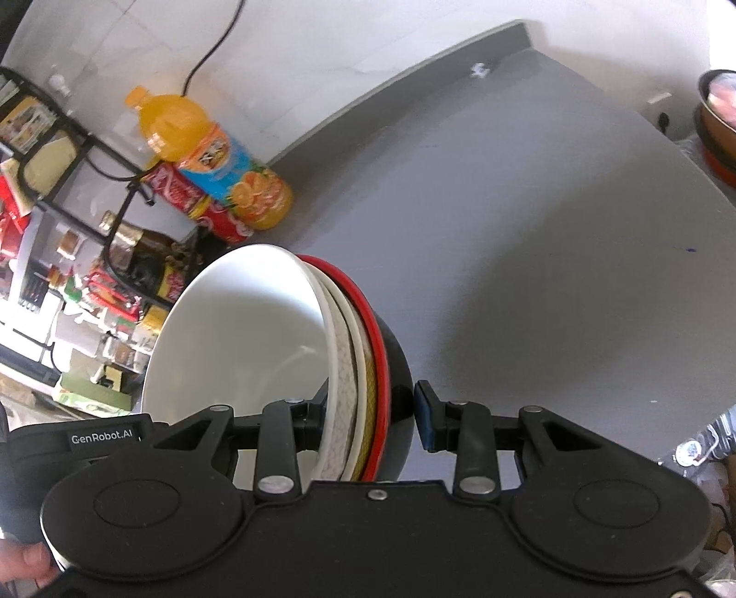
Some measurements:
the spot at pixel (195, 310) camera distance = 170 millimetres
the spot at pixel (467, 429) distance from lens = 80 millimetres
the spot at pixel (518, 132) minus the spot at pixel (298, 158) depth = -156 millimetres
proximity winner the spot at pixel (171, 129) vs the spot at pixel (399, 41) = the spot at pixel (171, 129)
